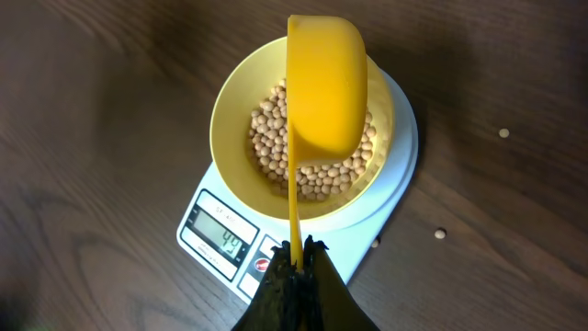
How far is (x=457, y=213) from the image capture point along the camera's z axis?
223 mm

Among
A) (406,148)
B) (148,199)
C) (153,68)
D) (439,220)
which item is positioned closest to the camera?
(406,148)

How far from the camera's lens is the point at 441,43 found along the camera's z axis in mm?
243

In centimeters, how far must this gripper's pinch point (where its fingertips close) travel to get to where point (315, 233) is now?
13.8

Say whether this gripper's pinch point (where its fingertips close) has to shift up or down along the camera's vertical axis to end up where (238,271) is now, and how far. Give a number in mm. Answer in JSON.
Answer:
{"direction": "down", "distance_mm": 57}

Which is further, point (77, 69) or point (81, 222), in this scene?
point (77, 69)

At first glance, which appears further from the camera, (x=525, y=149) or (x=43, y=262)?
(x=43, y=262)

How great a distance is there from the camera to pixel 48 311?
1.106 feet

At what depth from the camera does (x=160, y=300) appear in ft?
0.962

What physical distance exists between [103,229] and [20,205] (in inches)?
5.75

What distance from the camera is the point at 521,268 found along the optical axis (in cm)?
20.6

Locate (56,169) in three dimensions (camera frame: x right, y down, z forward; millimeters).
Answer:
(-290, 7, 365)

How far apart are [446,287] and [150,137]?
0.313m

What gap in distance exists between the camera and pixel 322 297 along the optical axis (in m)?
0.063

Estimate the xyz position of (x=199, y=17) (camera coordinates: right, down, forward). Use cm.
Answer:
(-10.1, -16.2, 32.7)

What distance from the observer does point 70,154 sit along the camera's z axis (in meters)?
0.361

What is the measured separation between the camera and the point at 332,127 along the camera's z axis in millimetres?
99

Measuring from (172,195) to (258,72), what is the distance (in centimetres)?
16.8

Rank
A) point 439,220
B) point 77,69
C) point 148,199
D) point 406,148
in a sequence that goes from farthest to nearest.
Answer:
point 77,69 > point 148,199 > point 439,220 > point 406,148

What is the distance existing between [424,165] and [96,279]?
1.154 ft

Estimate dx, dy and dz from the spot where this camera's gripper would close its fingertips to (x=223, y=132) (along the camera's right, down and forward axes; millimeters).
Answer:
(-47, -57, 114)

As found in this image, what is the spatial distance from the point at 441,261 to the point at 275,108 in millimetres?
169

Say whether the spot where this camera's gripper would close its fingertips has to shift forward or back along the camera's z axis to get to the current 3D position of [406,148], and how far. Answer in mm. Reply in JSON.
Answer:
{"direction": "forward", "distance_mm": 111}

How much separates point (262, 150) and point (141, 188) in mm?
176

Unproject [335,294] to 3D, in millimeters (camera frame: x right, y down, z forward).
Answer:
(10, 29, 66)

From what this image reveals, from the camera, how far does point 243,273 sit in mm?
252
